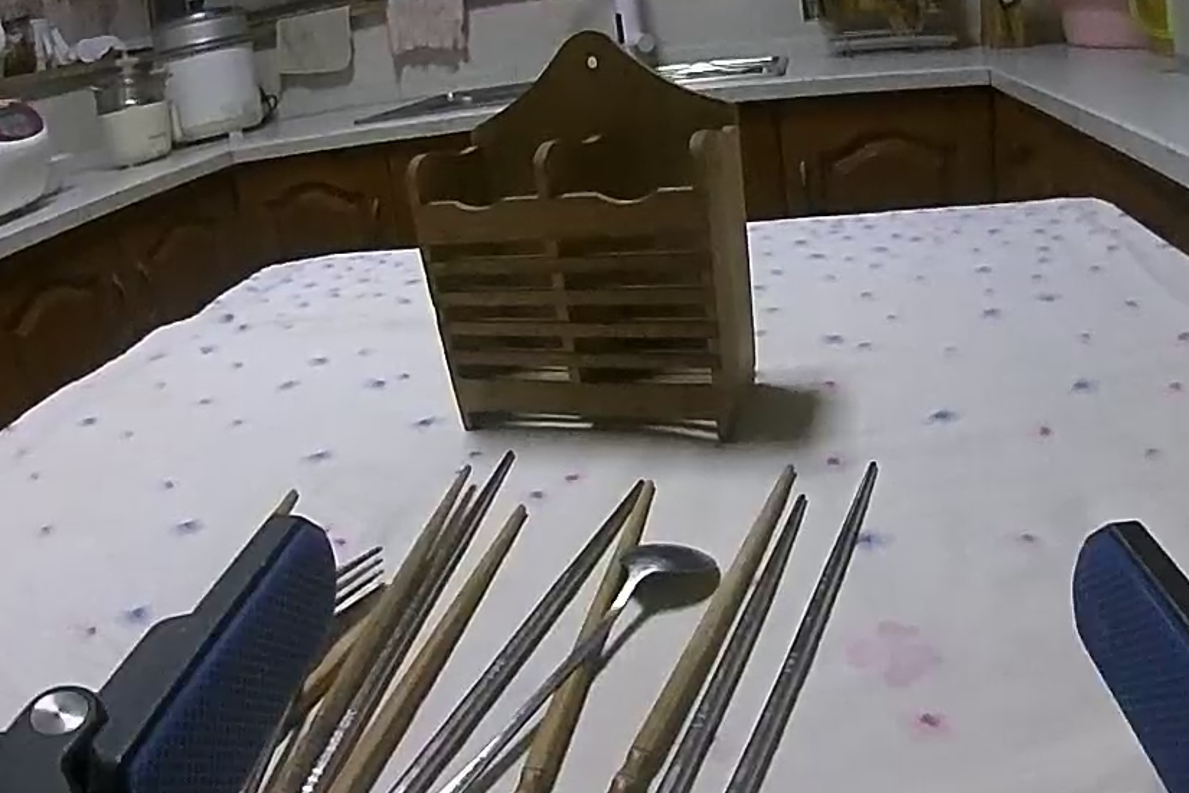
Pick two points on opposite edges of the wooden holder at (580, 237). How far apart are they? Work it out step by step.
Real size: about 18.8 cm
Edges: (565, 43), (592, 420)
Apparent size = sqrt((592 - 565)^2 + (420 - 43)^2) = 378 px
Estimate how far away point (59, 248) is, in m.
1.123
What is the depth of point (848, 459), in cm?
36.9
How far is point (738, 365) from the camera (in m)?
0.425
